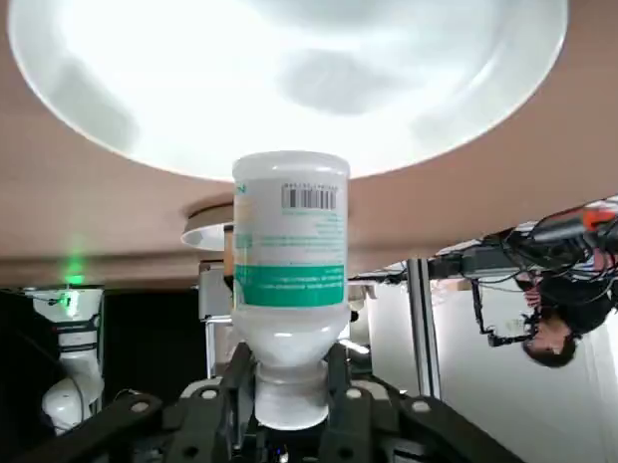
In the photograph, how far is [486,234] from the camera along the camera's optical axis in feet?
2.123

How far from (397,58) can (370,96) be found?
0.028 meters

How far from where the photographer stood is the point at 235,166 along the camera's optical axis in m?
0.145

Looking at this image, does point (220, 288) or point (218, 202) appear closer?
point (218, 202)

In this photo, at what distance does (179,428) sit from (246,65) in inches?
4.98

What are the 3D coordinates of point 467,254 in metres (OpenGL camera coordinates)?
(0.378, -0.055, -0.913)

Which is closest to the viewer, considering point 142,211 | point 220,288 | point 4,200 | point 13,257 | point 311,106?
point 311,106

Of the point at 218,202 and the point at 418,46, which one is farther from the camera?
the point at 218,202

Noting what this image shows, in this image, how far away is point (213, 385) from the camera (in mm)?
112

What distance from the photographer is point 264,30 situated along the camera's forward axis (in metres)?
0.132

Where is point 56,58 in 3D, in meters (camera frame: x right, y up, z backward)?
(-0.084, 0.057, -0.129)

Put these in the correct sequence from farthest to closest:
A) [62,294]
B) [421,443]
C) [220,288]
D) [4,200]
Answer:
[62,294] > [220,288] > [4,200] > [421,443]

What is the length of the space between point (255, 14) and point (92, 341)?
4.689 feet

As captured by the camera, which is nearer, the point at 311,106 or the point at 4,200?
the point at 311,106

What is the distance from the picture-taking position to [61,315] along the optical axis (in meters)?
1.249

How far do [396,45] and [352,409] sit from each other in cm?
12.5

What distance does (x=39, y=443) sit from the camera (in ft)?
3.889

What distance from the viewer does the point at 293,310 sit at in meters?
0.129

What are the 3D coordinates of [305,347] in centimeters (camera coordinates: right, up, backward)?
(-0.1, -4.0, -13.2)

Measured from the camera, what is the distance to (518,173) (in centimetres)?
32.2

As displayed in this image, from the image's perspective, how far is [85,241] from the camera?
1.662 feet

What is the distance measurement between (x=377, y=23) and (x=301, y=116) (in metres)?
0.069

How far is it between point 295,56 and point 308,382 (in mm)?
121
